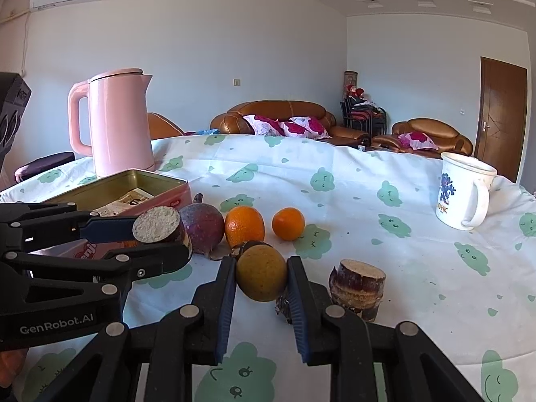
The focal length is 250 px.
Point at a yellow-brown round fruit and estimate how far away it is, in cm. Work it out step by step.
Location: (261, 268)
Endpoints: (261, 244), (261, 301)
Span in the image = 301 - 244 = 57 px
True span ~ 2.7 cm
Depth = focal length * true span / span in the image = 250 * 2.7 / 57 = 11.8 cm
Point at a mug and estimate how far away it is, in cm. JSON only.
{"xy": [468, 179], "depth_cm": 24.2}
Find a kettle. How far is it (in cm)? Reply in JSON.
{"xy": [120, 137], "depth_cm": 42.2}
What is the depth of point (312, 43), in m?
3.406
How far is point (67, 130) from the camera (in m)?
1.791
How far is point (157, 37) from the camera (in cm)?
206.3
